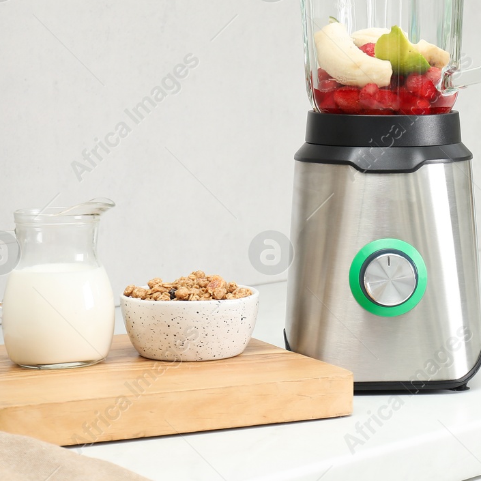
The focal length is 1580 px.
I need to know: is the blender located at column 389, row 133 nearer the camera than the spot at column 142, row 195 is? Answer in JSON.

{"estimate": true}

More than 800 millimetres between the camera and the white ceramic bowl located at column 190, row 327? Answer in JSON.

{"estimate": true}

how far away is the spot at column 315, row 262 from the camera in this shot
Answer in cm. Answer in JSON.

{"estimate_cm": 120.3}

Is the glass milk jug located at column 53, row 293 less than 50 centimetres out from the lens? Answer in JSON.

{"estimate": false}

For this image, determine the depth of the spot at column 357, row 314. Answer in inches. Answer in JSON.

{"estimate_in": 46.9}

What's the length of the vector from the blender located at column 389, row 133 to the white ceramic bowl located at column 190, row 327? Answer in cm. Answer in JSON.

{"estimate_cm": 20.8}

